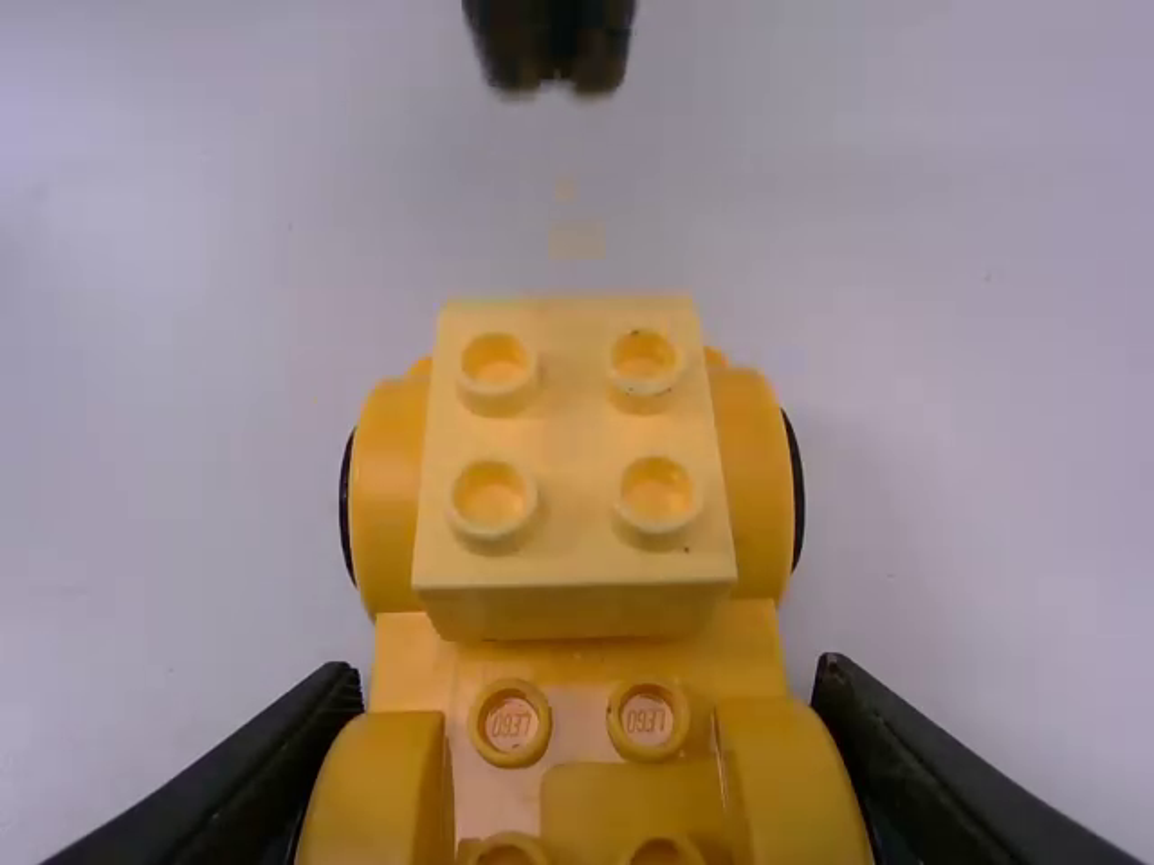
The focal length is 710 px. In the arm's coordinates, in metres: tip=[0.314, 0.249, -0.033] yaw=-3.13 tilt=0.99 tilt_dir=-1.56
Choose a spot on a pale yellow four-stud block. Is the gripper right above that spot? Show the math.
Pale yellow four-stud block: pixel (574, 460)
Where the gripper would land: (584, 699)
Error right in the image ~ -0.001 m
Error up in the image ~ 0.019 m
Image right, in the arm's axes = (cos(yaw), sin(yaw)) = (cos(-3.13), sin(-3.13)) = (-1.000, -0.012)
Image up, in the arm's axes = (-sin(yaw), cos(yaw)) = (0.012, -1.000)
Move = error right * image right + error up * image up = -0.001 * (-1.000, -0.012) + 0.019 * (0.012, -1.000) = (0.001, -0.019) m
New position = tip + move = (0.314, 0.249) + (0.001, -0.019) = (0.315, 0.230) m
Length of the move = sqrt(0.001**2 + (-0.019)**2) = 0.019 m
Lined up (within 0.02 m)? 0.019 < 0.02, so yes
